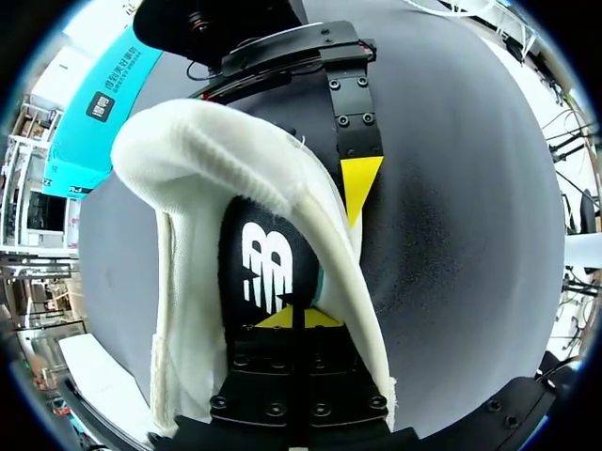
Out of the surface at (409, 278) and the surface at (164, 318), closest to the camera is the surface at (164, 318).
The estimated depth of the black insole @ (267, 253) from the camera is 11 centimeters.
The depth at the table @ (460, 235) is 11 centimeters.
The surface at (402, 237) has a depth from the camera of 12 centimeters.
The distance separating the table @ (460, 235) and the black insole @ (267, 253) is roughly 14 centimeters.
